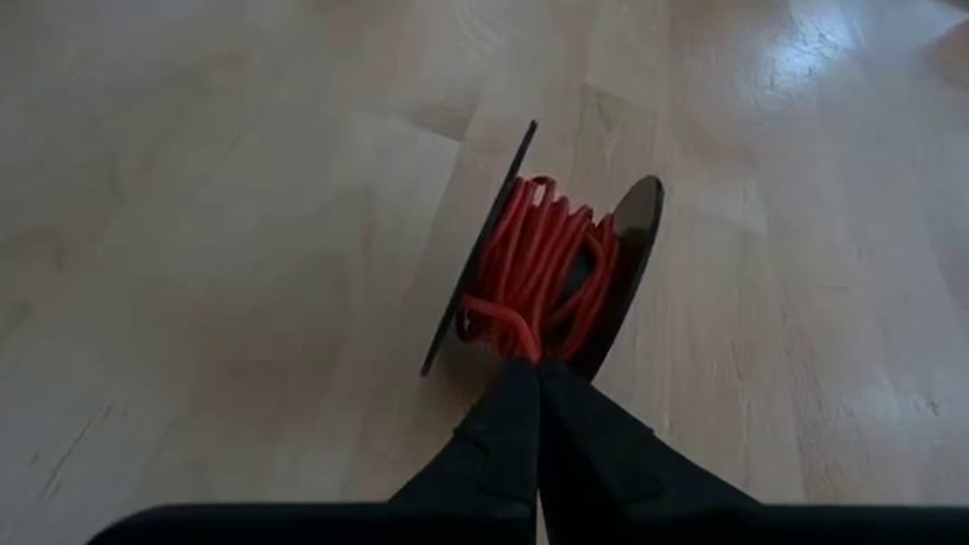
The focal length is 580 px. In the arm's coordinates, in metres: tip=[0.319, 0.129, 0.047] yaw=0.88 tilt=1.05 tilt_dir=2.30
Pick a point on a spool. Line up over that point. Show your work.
Spool: pixel (547, 281)
Going straight down, the gripper lands at: (473, 477)
Offset right in the image ≈ 0.009 m
Offset up in the image ≈ 0.035 m
Image right, in the arm's axes = (cos(yaw), sin(yaw)) = (cos(0.88), sin(0.88)) = (0.637, 0.771)
Image up, in the arm's axes = (-sin(yaw), cos(yaw)) = (-0.771, 0.637)
Move = offset right × image right + offset up × image up = 0.009 × (0.637, 0.771) + 0.035 × (-0.771, 0.637) = (-0.021, 0.029) m
Target = tip + move = (0.319, 0.129) + (-0.021, 0.029) = (0.298, 0.158) m
Length of the move = √((-0.021)² + 0.029²) = 0.036 m
Lined up before the move (within 0.02 m)? 0.036 ≥ 0.02, so no
